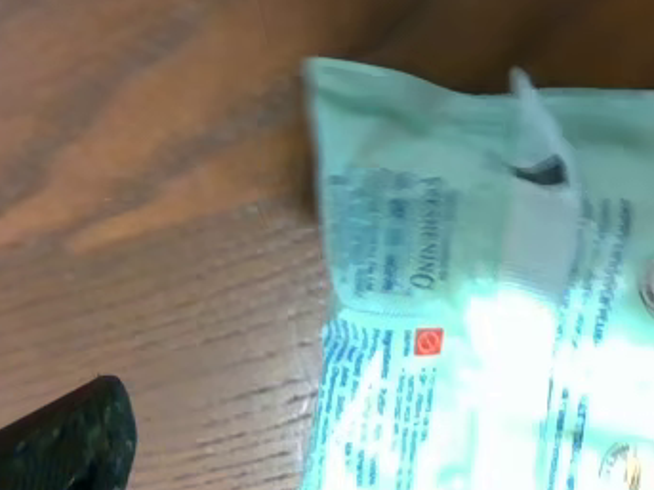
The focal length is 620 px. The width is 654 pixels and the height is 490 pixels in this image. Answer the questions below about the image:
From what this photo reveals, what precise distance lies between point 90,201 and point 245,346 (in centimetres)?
4.9

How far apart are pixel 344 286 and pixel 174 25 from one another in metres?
0.068

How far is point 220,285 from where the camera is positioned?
14.8cm

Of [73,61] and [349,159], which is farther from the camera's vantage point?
[73,61]

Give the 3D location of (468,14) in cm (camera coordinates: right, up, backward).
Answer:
(2.7, 4.5, -11.5)

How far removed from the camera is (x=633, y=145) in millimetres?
98

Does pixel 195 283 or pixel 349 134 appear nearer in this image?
pixel 349 134

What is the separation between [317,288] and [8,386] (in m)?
0.090

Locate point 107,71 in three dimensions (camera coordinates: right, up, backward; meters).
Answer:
(-0.048, 0.039, -0.144)

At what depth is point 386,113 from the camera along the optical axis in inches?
4.43

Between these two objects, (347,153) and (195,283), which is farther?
(195,283)

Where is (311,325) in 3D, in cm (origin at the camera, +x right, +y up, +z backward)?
(-0.3, -1.8, -14.2)

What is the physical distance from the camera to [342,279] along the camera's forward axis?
0.115 metres

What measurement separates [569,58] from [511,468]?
0.252ft

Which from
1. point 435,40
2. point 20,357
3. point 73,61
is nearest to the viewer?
point 435,40

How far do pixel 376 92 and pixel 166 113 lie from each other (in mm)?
52

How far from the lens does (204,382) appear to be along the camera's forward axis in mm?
155

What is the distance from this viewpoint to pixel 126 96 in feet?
0.472

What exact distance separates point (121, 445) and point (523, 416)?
6.5 centimetres

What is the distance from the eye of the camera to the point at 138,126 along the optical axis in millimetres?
145

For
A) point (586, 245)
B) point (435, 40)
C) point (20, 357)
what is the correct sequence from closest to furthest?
point (586, 245) < point (435, 40) < point (20, 357)

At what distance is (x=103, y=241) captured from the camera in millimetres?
155

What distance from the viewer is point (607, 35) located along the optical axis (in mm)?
107
